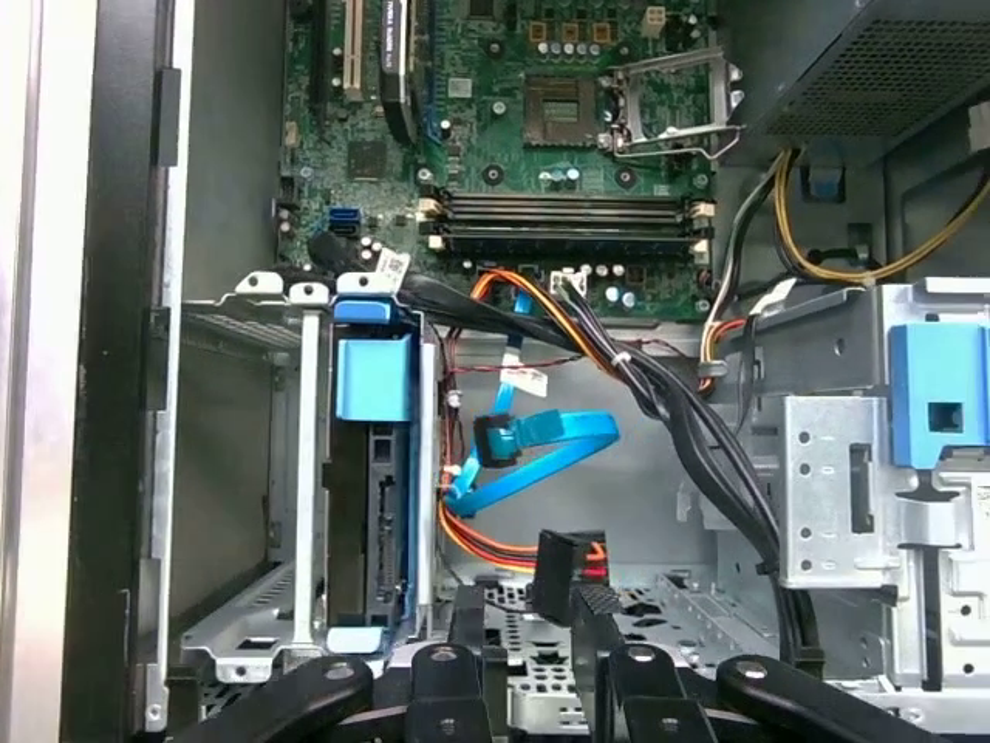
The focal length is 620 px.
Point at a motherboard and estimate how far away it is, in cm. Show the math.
Position in the image: (455, 130)
Edge pixels: (282, 162), (709, 162)
Span in the image = 709 - 282 = 427 px
Physical span ~ 24.1 cm
Depth = focal length * physical span / span in the image = 620 * 24.1 / 427 = 35.0 cm
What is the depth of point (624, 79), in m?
0.35
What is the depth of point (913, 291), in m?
0.20
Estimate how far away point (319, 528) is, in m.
0.20
